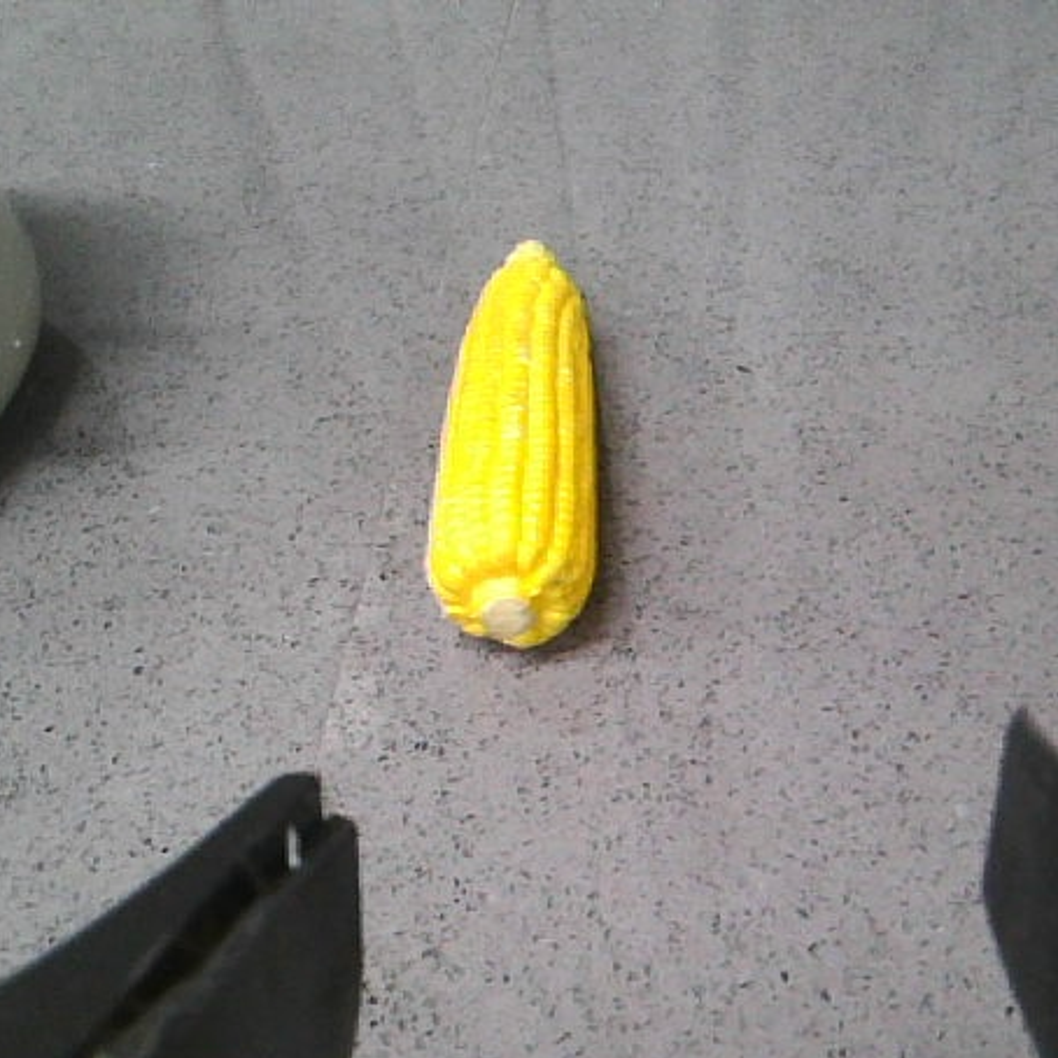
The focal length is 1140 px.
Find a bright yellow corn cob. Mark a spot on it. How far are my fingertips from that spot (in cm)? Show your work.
Where the fingertips would meet: pixel (672, 847), depth ~ 11.7 cm
Bright yellow corn cob: pixel (513, 537), depth ~ 31.5 cm
Forward = object depth - fingertip depth = 31.5 - 11.7 = 19.8 cm
Right of the fingertips ~ -3.8 cm
Down from the fingertips ~ -3.1 cm
Total distance = sqrt(forward**2 + right**2 + down**2) = sqrt(19.8**2 + (-3.8)**2 + (-3.1)**2) = 20.4 cm
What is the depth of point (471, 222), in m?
0.51
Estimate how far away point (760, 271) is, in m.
0.47
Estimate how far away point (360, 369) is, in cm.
44.2
